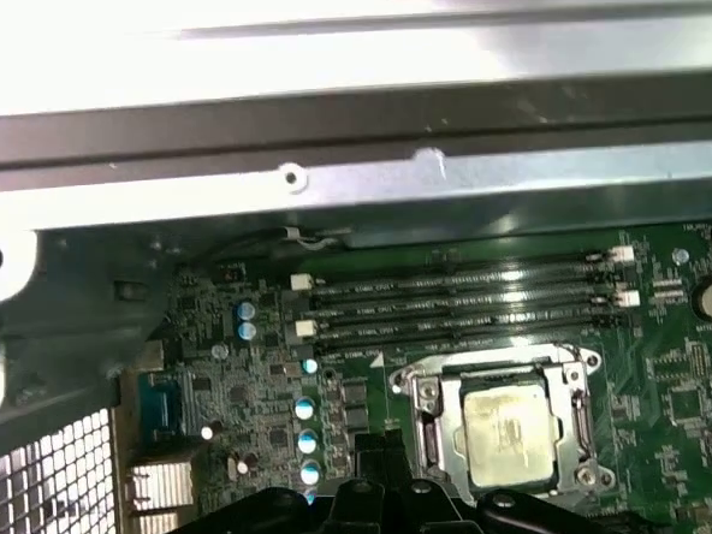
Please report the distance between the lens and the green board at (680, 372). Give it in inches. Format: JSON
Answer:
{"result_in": 9}
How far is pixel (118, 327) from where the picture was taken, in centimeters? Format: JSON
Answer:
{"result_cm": 14}
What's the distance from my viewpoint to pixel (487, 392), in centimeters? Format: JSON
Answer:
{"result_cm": 22}
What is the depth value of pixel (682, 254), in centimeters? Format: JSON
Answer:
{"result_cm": 24}
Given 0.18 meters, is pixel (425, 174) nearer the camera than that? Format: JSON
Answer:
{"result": true}
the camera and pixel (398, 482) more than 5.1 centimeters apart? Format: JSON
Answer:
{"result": true}
